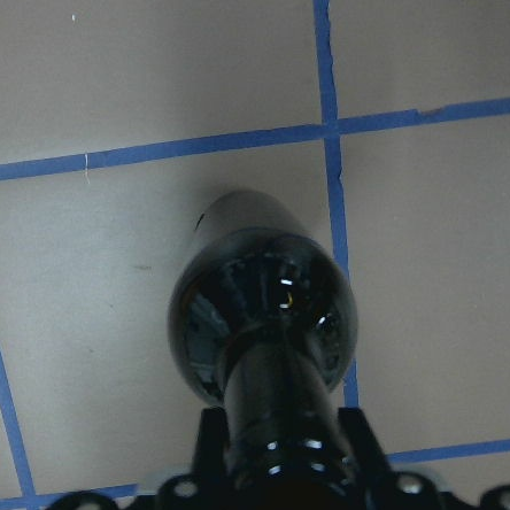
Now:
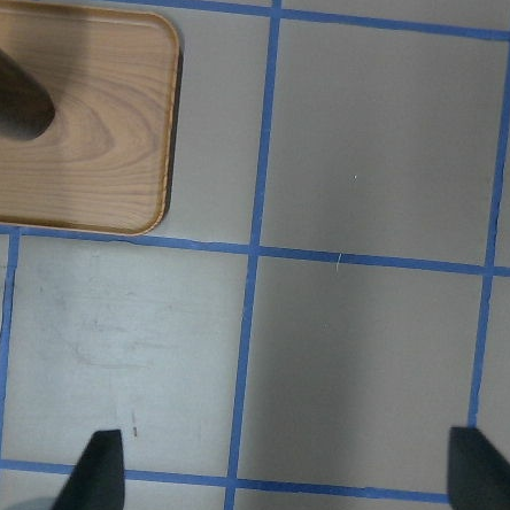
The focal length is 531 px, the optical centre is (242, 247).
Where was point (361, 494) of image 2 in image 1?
hidden
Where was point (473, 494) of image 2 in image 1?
on the gripper
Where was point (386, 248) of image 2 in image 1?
[158, 129]
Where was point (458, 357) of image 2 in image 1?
hidden
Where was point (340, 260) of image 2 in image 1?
[89, 164]
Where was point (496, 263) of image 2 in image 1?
[342, 114]
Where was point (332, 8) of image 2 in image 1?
out of view
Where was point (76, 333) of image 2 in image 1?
out of view
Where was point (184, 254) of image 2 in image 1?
out of view
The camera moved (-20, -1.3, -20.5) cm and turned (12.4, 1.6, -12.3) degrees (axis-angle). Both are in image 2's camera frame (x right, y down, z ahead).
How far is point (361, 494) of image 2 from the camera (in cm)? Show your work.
In image 1: hidden, so can't triangulate
Depth by eye ≈ 54.9 cm
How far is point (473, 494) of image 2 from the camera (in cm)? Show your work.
In image 1: it moves with the camera, so can't triangulate
Depth by eye ≈ 13.0 cm
